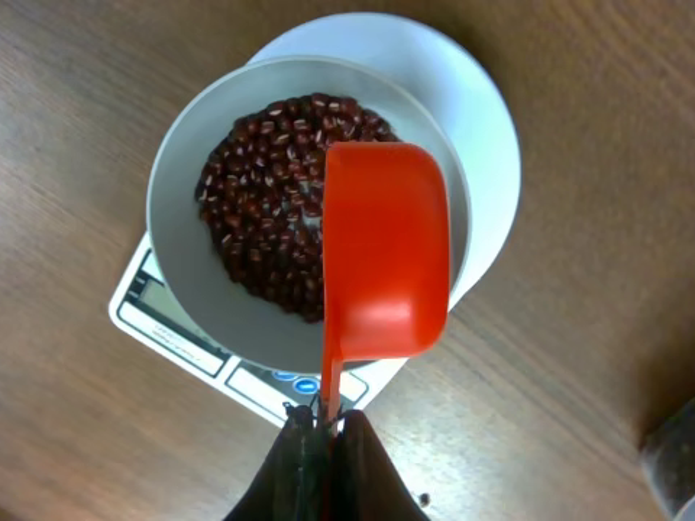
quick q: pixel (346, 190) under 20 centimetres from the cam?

yes

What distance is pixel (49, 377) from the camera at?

29.7 centimetres

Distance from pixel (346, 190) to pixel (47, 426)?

32.0 centimetres

